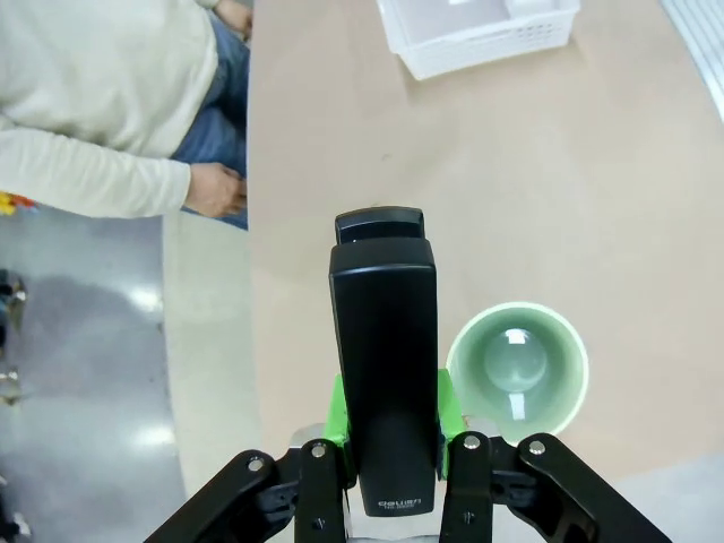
Distance from camera to the cup at pixel (517, 369) minus distance to the black stapler at pixel (385, 338): what is it? Give it in mm. 267
The point at (343, 153): less than 1000 millimetres from camera? True or false? True
Need depth of the point at (80, 462) from the camera. Give it in mm. 1950
Quick one: the point at (224, 382) nearer the lens than the point at (216, 172)? True or false? False
Which one is closer to the lens, the point at (101, 350) or the point at (333, 55), in this image? point at (333, 55)
Report the depth value at the point at (464, 257). Give it in mm. 408
